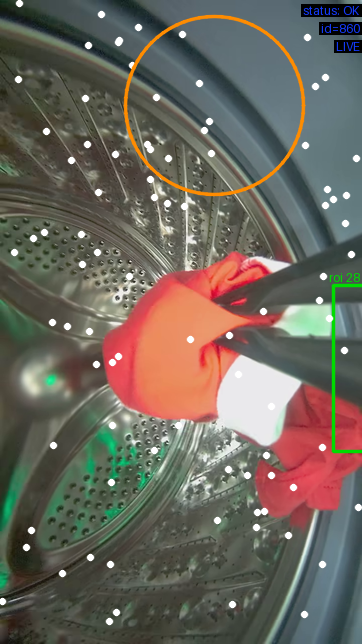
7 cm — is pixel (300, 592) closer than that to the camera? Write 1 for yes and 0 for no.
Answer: 0
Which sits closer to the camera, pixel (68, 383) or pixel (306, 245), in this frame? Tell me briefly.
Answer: That would be pixel (306, 245).
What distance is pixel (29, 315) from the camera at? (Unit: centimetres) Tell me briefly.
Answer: About 30.1 cm from the camera.
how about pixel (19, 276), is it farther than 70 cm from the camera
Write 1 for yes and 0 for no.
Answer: 0
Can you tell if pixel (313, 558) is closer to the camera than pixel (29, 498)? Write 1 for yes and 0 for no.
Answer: 1
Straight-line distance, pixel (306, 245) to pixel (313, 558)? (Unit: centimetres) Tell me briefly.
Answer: Estimated: 20.0 cm.
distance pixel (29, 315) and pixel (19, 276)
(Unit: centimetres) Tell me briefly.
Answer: My estimate is 5.0 cm.
